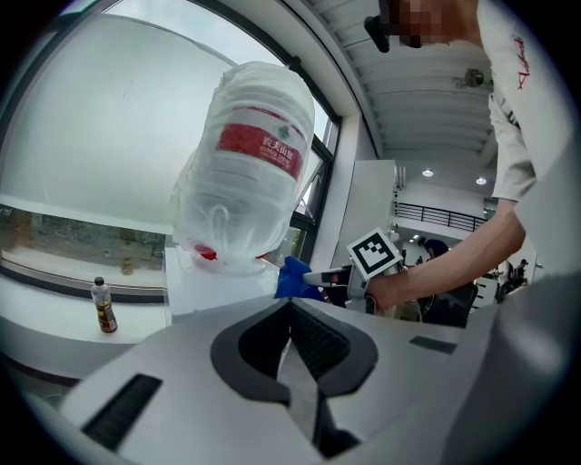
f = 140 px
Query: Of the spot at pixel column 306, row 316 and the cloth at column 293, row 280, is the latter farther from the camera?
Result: Yes
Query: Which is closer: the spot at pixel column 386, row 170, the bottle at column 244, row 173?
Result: The bottle at column 244, row 173, by the look of it.
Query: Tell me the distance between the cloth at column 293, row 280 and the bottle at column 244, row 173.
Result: Roughly 0.230 m in a straight line.
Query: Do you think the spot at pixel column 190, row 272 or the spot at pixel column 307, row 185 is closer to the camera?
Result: The spot at pixel column 190, row 272.
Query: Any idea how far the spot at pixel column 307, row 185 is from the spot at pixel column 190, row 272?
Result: That's roughly 1.454 m.
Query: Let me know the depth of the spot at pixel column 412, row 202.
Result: Its depth is about 5.430 m.
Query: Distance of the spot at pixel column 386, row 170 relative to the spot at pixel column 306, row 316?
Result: Approximately 1.466 m.
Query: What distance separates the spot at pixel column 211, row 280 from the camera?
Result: The spot at pixel column 211, row 280 sits about 0.218 m away.
